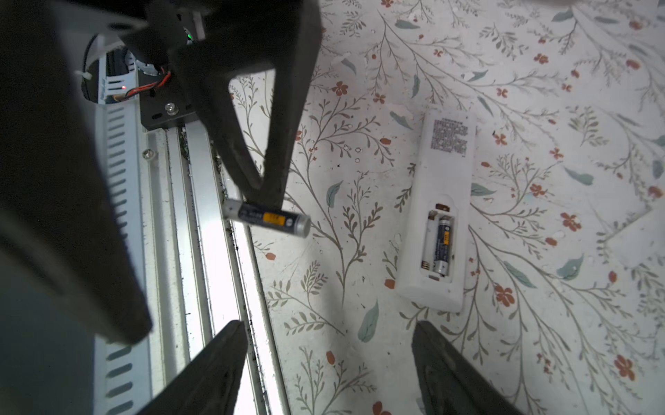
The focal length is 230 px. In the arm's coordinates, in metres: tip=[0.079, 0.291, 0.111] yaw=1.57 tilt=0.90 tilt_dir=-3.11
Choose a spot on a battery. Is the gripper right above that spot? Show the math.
Battery: at (442, 252)
Going straight down, the gripper lands at: (332, 325)
Gap right in the image ≈ 0.087 m
Gap up in the image ≈ 0.048 m
Image right, in the arm's axes = (cos(yaw), sin(yaw)) = (cos(1.57), sin(1.57)) = (0.001, 1.000)
Image up, in the arm's axes = (-sin(yaw), cos(yaw)) = (-1.000, 0.001)
Move = gap right × image right + gap up × image up = 0.087 × (0.001, 1.000) + 0.048 × (-1.000, 0.001) = (-0.048, 0.087) m
New position = tip + move = (0.079, 0.291) + (-0.048, 0.087) = (0.031, 0.378) m
Distance to move = √((-0.048)² + 0.087²) = 0.099 m
Lined up (within 0.02 m)? 0.099 ≥ 0.02, so no
